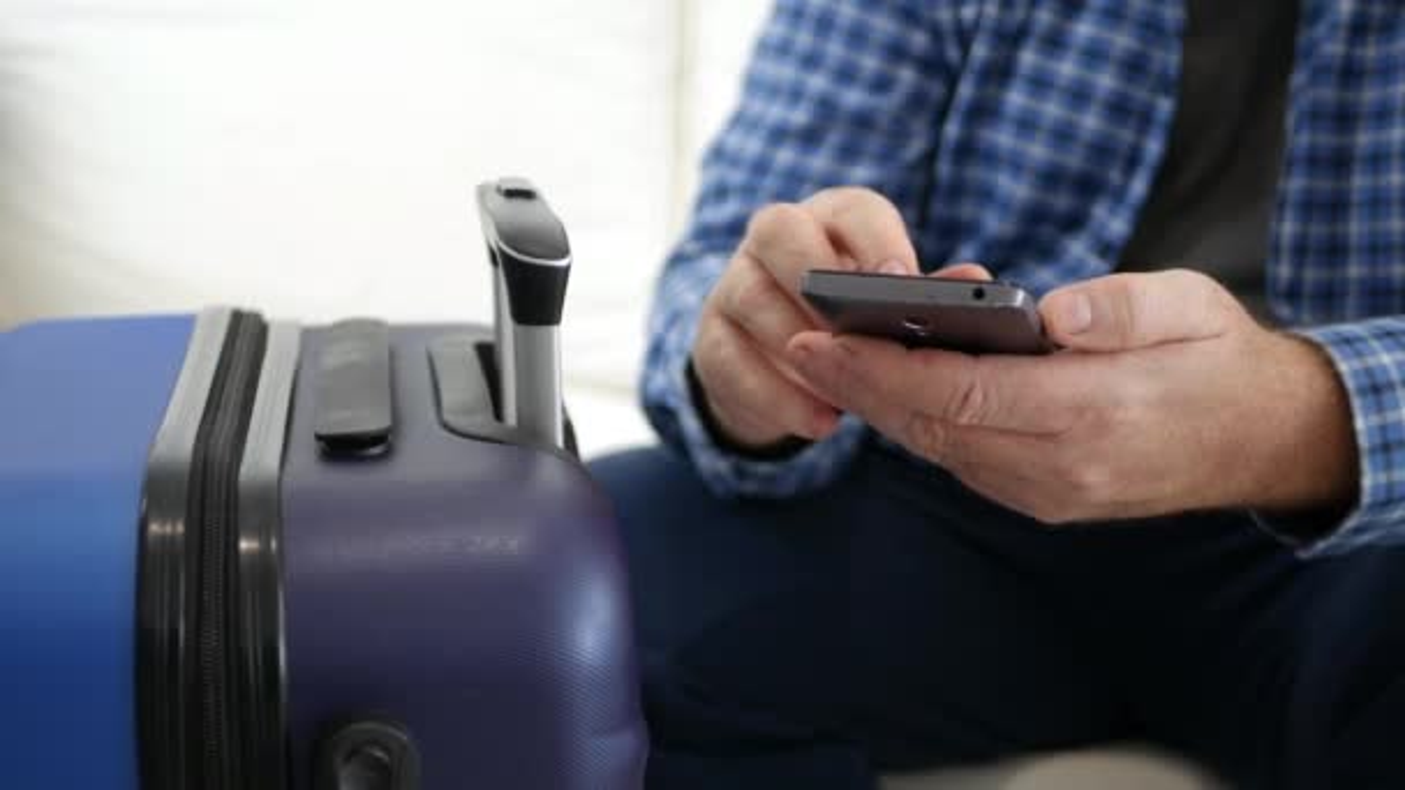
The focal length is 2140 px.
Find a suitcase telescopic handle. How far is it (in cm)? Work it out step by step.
Position in the image: (528, 303)
Endpoints: (516, 179), (541, 442)
Size in the image = √((541 − 516)² + (442 − 179)²) = 264 px
Physical size ≈ 9.1 cm
Distance = focal length × physical size ÷ size in the image = 2140 × 9.1 ÷ 264 = 73.8 cm
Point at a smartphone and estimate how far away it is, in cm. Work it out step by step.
Position in the image: (930, 310)
Endpoints: (800, 292), (1043, 329)
Size in the image = √((1043 − 800)² + (329 − 292)²) = 246 px
Physical size ≈ 8.0 cm
Distance = focal length × physical size ÷ size in the image = 2140 × 8.0 ÷ 246 = 69.6 cm
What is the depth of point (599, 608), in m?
0.701
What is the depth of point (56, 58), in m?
1.084
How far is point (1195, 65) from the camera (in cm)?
97.0
